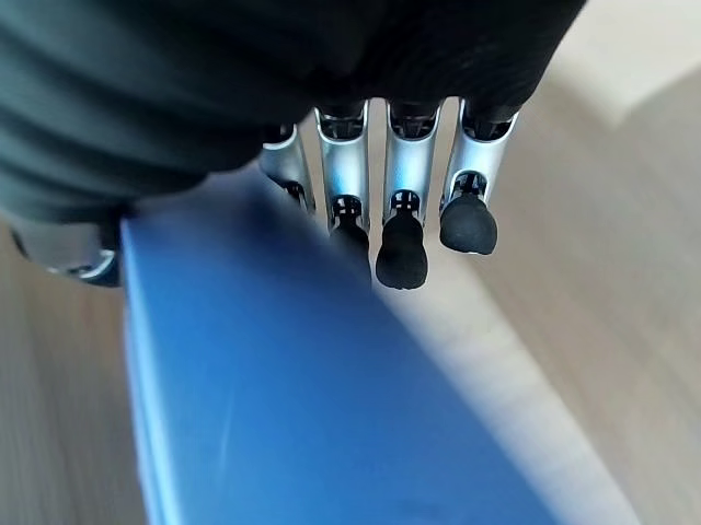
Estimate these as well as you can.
Input: Need to know if pixel (431,426) is further from the camera than pixel (598,295).
[a] No
[b] Yes
Output: [a] No
Input: Distance between pixel (509,43) and pixel (431,426) please
[a] 7.3 cm
[b] 3.9 cm
Output: [a] 7.3 cm
Input: please estimate depth for pixel (490,490)
[a] 18.1 cm
[b] 6.1 cm
[c] 10.5 cm
Output: [b] 6.1 cm
Input: I want to know how far pixel (146,236) is from the camera.
[a] 14.8 cm
[b] 2.7 cm
[c] 4.7 cm
[d] 8.4 cm
Output: [d] 8.4 cm
Input: Give me the direct distance from pixel (146,236) to pixel (490,490).
[a] 19.6 cm
[b] 4.1 cm
[c] 9.0 cm
Output: [c] 9.0 cm
Input: Estimate how far from the lens pixel (509,43) is.
[a] 6.4 cm
[b] 3.1 cm
Output: [a] 6.4 cm
Input: How far does pixel (592,277) sit from pixel (599,505)?
[a] 11.9 cm
[b] 20.9 cm
[c] 36.6 cm
Output: [b] 20.9 cm
